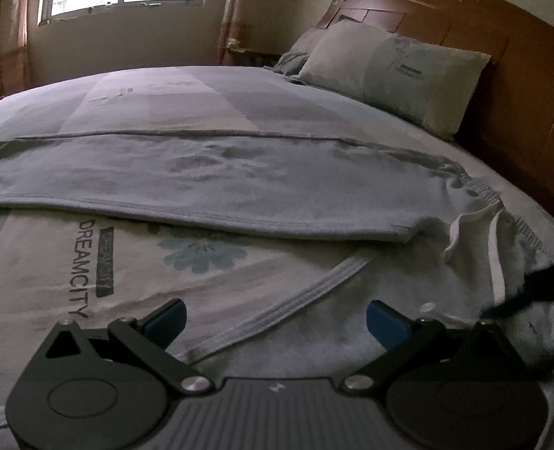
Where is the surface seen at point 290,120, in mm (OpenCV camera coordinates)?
(25, -197, 501)

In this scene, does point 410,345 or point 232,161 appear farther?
point 232,161

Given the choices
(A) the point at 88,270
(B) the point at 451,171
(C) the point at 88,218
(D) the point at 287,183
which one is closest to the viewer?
(A) the point at 88,270

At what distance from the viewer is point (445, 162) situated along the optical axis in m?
0.459

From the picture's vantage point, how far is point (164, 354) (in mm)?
72

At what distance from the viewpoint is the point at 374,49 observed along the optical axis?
78.4cm

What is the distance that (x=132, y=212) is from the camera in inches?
8.67

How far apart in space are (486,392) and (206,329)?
14.6 cm

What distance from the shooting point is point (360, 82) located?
32.63 inches

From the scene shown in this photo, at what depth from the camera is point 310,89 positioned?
0.882 metres

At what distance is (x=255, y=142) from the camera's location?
0.379m

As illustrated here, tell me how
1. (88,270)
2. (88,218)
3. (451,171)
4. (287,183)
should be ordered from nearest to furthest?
(88,270) < (88,218) < (287,183) < (451,171)

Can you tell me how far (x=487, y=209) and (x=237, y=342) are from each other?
392mm

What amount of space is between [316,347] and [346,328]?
0.027 metres

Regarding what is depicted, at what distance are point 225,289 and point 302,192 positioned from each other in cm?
15.2

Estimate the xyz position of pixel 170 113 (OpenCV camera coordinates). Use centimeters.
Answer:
(-19.4, -20.6, 45.4)

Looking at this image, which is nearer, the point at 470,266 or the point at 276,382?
the point at 276,382

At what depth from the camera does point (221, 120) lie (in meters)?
0.442

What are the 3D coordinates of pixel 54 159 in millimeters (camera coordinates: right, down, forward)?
(-296, -92, 278)

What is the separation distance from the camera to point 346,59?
2.782 feet

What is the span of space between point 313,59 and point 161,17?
1647 millimetres

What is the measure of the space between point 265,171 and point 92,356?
28.4cm
